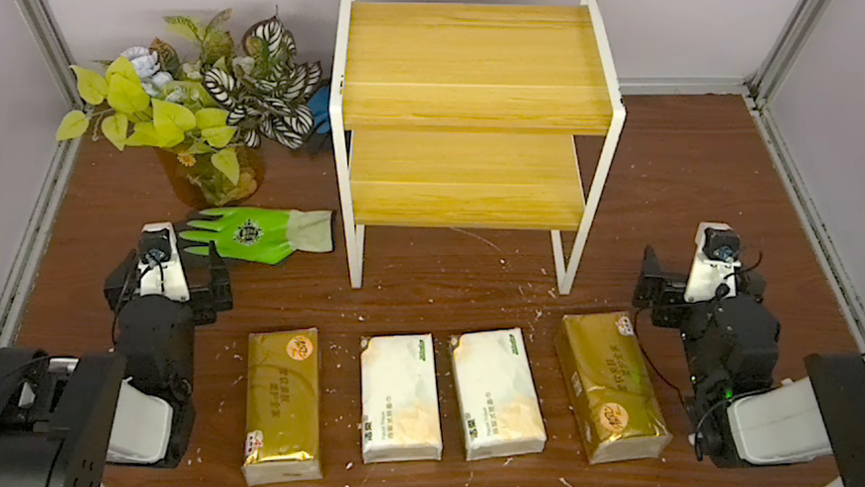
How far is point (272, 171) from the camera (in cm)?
113.7
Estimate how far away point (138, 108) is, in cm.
93.1
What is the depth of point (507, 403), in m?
0.83
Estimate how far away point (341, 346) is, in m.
0.94
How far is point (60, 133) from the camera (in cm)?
90.5
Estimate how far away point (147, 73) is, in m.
0.90
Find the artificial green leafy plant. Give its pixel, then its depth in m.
(205, 87), 0.845 m
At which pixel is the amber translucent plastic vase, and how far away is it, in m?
(201, 175), 1.029 m
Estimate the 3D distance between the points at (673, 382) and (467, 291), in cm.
28.4
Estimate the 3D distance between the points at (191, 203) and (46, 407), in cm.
56.0
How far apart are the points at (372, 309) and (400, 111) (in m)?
0.34
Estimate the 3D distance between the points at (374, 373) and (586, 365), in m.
0.25
